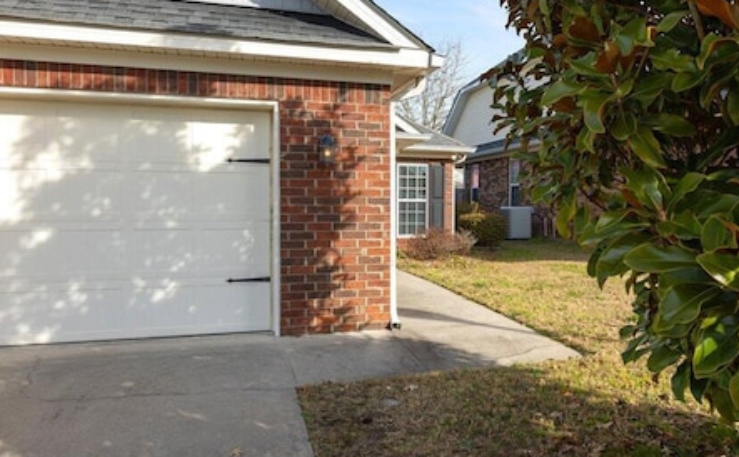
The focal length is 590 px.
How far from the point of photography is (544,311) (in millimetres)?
7398

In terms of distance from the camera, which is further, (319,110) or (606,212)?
(319,110)

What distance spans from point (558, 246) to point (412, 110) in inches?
801

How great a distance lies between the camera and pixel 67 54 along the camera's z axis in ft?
17.9

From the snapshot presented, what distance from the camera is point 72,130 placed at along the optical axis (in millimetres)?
5742

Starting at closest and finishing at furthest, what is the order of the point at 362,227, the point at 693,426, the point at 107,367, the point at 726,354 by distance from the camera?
the point at 726,354, the point at 693,426, the point at 107,367, the point at 362,227

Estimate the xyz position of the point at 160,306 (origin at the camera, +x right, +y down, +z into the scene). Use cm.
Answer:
(-204, 76, 598)

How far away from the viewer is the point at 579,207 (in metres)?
2.18

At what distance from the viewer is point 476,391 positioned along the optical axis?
4.48 metres

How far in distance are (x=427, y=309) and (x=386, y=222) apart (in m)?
1.88

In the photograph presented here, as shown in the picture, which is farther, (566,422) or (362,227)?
(362,227)

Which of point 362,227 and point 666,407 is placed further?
point 362,227

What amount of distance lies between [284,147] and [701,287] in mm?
4957

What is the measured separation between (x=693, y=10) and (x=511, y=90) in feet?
3.99

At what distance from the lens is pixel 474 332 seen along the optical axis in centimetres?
636

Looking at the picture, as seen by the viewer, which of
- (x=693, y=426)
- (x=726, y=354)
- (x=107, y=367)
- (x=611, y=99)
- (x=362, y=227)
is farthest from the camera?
(x=362, y=227)

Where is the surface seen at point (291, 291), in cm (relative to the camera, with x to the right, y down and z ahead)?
(-78, 62, 598)

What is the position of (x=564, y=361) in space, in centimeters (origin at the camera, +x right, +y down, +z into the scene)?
(177, 120, 522)

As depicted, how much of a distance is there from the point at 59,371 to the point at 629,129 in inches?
196

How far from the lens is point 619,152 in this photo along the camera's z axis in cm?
200

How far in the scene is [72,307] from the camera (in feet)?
19.1

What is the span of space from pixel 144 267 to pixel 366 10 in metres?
3.40

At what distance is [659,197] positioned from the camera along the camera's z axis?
59.5 inches
